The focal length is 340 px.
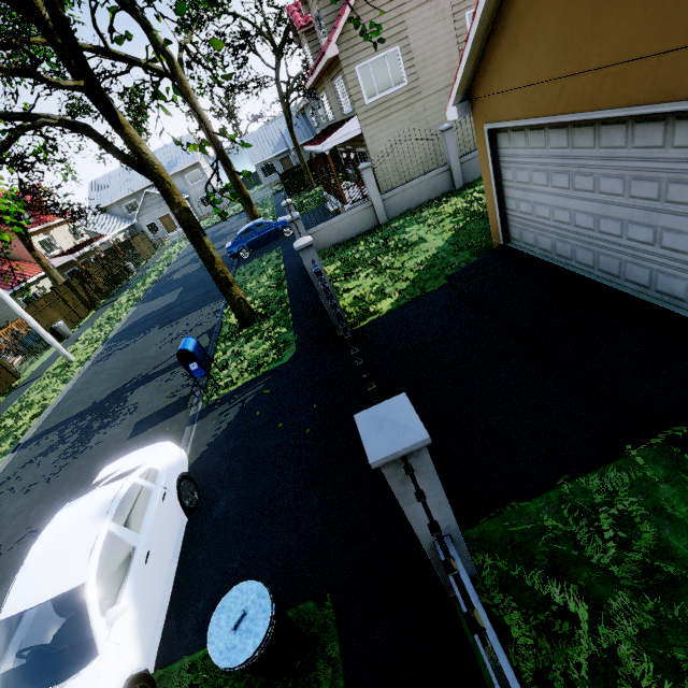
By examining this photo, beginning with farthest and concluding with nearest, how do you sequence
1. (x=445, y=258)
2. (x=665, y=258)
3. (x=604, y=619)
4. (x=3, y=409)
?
(x=3, y=409) → (x=445, y=258) → (x=665, y=258) → (x=604, y=619)

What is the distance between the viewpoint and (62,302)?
73.0 feet

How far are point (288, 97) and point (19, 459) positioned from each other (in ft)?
94.5

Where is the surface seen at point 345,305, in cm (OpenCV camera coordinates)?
(4, -106, 953)

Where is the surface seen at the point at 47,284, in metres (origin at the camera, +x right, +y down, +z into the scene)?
(-24.33, -4.90, 28.27)

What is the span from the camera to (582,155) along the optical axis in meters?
5.12

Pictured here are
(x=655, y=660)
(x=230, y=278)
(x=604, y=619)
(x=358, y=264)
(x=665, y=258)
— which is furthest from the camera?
(x=358, y=264)

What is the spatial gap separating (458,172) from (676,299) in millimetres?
11068

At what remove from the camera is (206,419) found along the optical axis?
816cm

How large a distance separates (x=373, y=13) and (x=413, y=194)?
7212 mm

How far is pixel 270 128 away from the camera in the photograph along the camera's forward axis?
4556 centimetres

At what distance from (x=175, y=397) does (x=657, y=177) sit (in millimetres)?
10774

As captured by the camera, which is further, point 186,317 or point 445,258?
point 186,317

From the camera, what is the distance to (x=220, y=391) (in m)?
8.93

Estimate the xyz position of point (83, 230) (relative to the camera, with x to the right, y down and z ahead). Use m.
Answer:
(-26.07, -11.34, 34.41)

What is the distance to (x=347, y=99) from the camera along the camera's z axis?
15.7 m

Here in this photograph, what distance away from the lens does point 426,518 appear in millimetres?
2793

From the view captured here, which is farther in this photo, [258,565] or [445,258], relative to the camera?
[445,258]

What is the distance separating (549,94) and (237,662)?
781 centimetres

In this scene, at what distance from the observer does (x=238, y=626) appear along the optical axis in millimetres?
3186

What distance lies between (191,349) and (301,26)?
1861 cm

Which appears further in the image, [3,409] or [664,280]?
[3,409]

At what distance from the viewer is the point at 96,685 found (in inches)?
137
